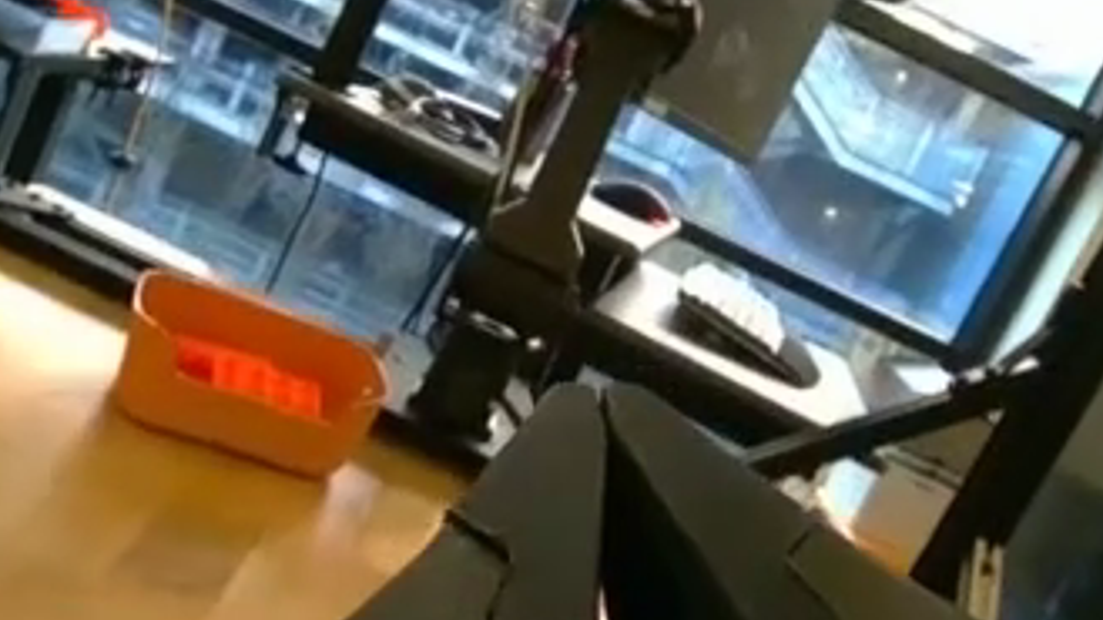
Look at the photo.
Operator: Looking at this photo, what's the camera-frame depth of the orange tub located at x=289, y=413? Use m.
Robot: Roughly 0.602 metres
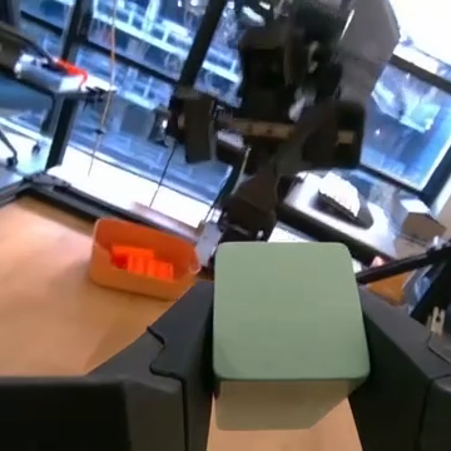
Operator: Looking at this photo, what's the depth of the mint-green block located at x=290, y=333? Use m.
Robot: Roughly 0.080 metres
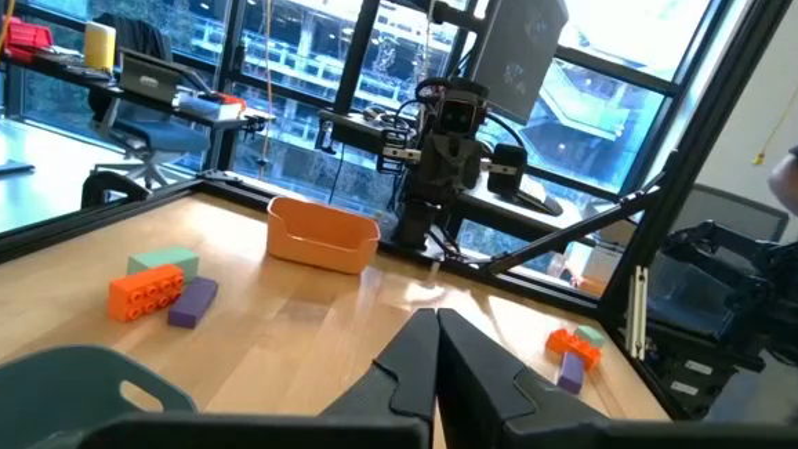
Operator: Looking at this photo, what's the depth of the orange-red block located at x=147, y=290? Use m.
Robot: Roughly 0.400 metres
